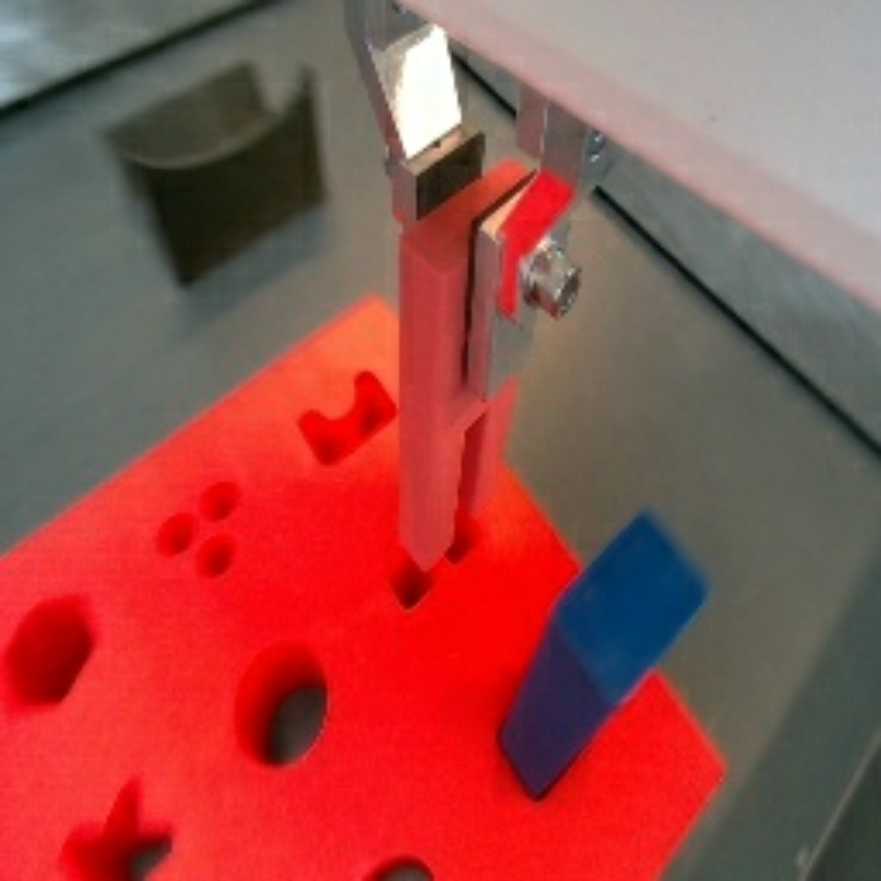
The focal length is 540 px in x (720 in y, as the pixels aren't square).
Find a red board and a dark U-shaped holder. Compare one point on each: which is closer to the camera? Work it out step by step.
Red board: at (153, 634), depth ≈ 21.4 cm
Dark U-shaped holder: at (218, 170), depth ≈ 33.8 cm
Compare the depths: 21.4 < 33.8
Closer: red board
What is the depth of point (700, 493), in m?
0.302
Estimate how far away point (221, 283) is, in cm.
36.6
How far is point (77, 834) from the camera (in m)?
0.185
